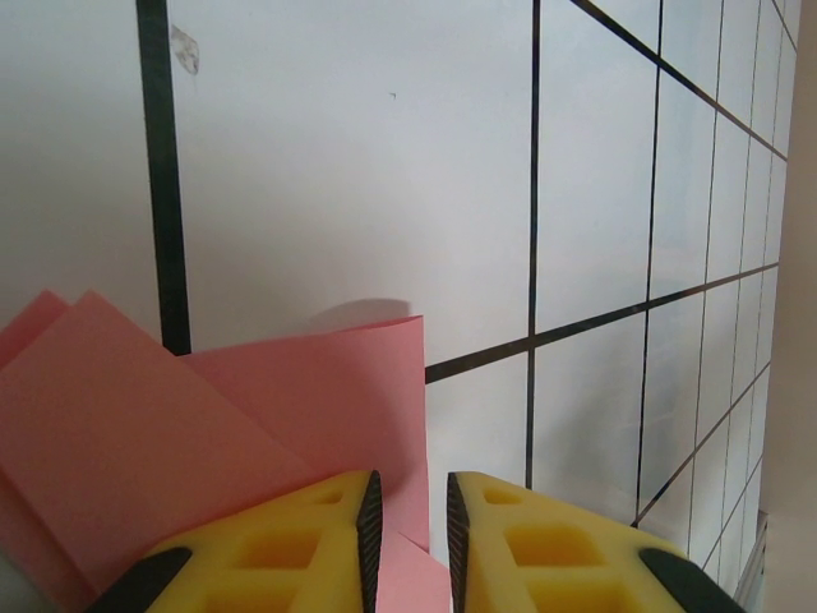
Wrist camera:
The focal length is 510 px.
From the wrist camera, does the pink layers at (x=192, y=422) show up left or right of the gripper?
Confirmed: left.
